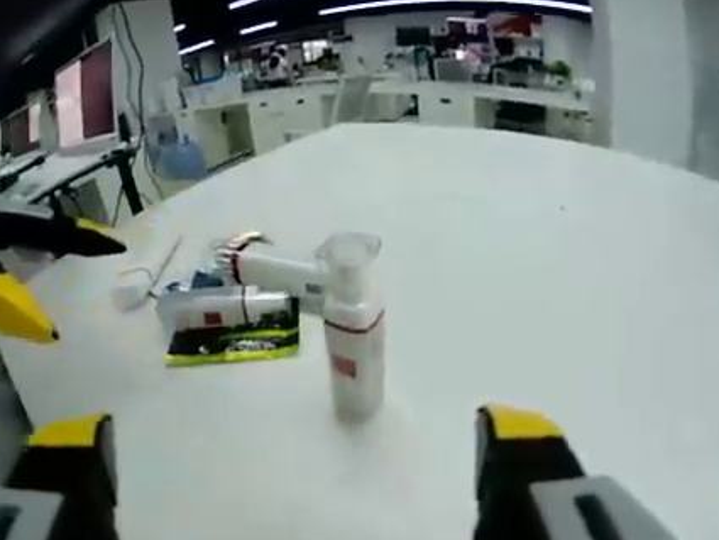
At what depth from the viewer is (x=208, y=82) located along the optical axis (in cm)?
314.9

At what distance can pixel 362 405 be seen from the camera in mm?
213

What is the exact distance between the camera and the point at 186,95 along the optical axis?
10.150 ft

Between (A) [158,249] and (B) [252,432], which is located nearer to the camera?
(B) [252,432]

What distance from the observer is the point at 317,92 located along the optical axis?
2.42 meters

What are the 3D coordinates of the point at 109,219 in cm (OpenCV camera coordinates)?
(-145.3, -29.6, 169.1)

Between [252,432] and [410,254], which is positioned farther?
[410,254]

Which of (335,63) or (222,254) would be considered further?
(335,63)

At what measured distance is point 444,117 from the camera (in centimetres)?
217.1

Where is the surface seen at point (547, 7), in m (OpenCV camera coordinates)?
(3.235, -3.979, 3.871)

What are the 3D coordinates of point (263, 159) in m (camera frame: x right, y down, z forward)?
(-0.233, -0.273, 0.825)

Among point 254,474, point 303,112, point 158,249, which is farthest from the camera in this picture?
point 303,112

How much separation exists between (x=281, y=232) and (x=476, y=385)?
1.060 feet

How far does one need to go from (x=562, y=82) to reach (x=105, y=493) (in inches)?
214.37

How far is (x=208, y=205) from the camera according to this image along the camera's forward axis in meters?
0.58

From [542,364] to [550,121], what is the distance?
3.40m

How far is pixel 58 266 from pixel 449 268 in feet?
1.91

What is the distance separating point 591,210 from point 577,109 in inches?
75.26

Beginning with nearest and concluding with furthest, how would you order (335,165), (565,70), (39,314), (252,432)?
(39,314) < (252,432) < (335,165) < (565,70)

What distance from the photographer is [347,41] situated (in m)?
4.70

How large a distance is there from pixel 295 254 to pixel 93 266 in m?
0.34

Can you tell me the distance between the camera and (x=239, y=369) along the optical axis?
0.26 metres

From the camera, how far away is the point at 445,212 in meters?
0.48
